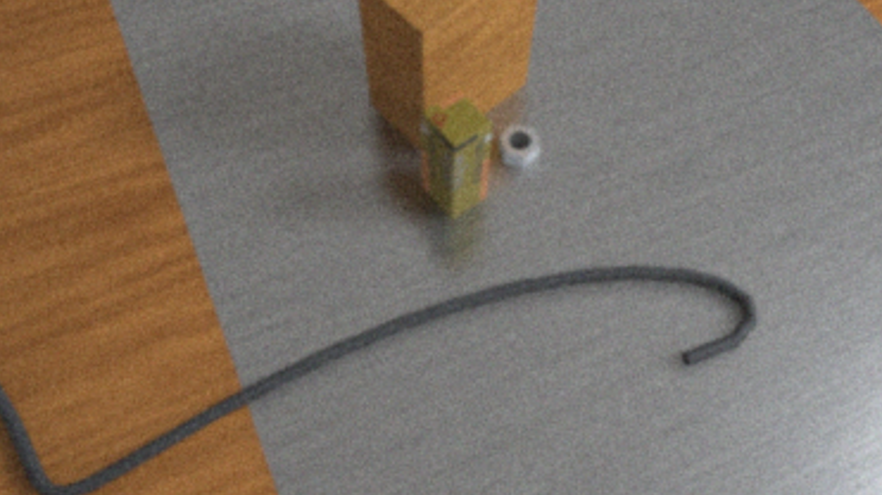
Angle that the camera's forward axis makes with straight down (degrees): 29°
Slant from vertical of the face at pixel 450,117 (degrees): 89°
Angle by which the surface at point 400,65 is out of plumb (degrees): 0°
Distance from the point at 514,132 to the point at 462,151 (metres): 0.061 meters
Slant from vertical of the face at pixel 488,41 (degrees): 0°
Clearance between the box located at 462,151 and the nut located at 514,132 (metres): 0.018 meters
